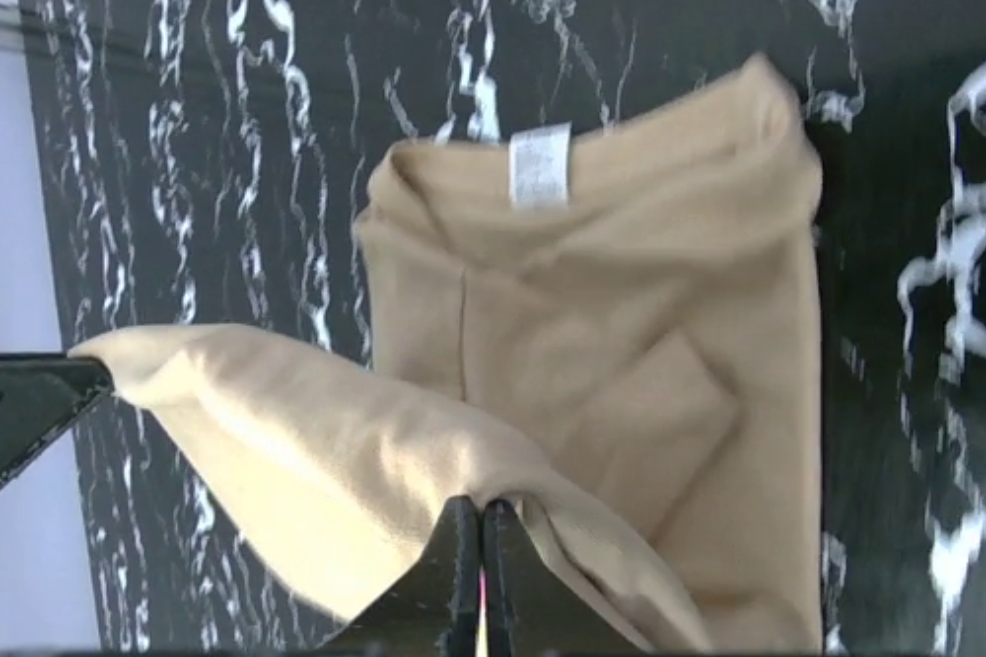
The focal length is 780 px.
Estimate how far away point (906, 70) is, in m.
0.23
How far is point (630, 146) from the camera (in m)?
0.29
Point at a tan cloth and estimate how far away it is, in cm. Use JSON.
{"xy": [633, 324], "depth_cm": 29.4}
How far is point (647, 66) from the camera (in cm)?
28.4
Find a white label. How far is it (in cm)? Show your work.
Location: (543, 148)
Edges: (539, 129), (539, 206)
Span in pixels = 206 - 129 = 77 px
True span: about 3.2 cm
Distance from the camera = focal length * true span / span in pixels = 780 * 3.2 / 77 = 32.4 cm
